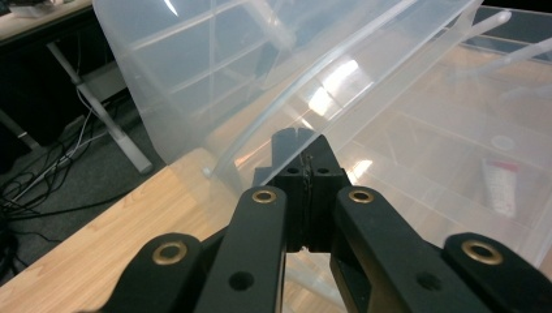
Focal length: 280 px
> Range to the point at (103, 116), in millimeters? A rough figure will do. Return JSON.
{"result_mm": 1465}
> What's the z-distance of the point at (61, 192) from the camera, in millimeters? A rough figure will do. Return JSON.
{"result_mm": 1405}
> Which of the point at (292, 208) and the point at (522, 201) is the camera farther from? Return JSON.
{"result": "point at (522, 201)"}
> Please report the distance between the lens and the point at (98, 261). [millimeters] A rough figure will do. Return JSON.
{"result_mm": 342}
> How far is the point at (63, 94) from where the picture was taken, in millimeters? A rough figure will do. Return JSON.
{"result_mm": 1638}
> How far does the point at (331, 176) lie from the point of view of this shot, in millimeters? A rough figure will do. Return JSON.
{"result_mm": 86}
